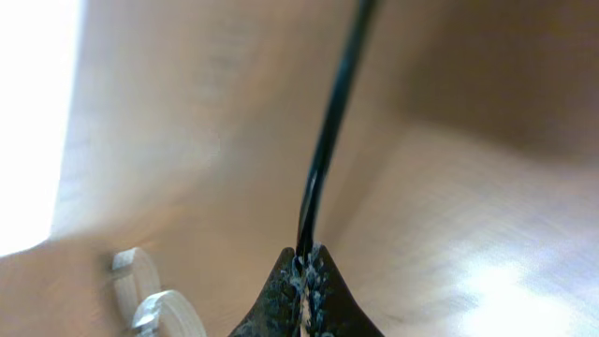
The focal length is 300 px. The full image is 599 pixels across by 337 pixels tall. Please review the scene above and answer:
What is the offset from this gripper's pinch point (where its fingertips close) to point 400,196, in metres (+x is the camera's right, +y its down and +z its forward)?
(0.055, -0.019, 0.067)

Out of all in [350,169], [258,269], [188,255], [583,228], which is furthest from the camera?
[188,255]

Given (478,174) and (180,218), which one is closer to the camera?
(478,174)

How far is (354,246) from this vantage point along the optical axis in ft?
0.611

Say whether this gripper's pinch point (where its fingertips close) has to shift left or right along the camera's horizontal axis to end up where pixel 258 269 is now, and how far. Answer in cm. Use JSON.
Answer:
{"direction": "left", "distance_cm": 3.2}

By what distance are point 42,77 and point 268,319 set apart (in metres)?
0.660

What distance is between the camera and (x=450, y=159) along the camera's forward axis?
5.60 inches

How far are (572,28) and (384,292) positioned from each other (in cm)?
14.9

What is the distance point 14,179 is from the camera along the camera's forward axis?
2.210ft

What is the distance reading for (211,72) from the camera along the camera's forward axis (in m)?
0.259

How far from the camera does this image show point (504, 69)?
123 millimetres

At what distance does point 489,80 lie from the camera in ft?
0.419

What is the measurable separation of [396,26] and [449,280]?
0.424 ft

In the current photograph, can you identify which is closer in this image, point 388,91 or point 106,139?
point 388,91

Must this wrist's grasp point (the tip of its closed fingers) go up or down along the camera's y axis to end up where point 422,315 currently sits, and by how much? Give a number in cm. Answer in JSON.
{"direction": "down", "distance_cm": 4.6}

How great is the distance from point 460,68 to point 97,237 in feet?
2.158

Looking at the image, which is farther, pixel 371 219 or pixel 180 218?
pixel 180 218

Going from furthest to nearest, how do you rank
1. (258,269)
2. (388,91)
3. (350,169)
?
(258,269) > (350,169) > (388,91)

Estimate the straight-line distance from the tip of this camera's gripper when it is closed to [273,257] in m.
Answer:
0.149

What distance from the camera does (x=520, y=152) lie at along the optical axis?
12.4 centimetres

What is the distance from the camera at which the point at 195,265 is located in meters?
0.327

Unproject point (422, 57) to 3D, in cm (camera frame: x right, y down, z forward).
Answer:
(6.0, -5.2, 14.4)

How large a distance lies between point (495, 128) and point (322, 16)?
4.40 inches

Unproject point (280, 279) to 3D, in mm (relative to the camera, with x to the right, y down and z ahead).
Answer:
(-4, 29, 79)

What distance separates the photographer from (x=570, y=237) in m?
0.117

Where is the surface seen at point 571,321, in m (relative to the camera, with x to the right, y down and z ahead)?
(0.110, 0.062, 0.121)

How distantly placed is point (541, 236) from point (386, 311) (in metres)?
0.092
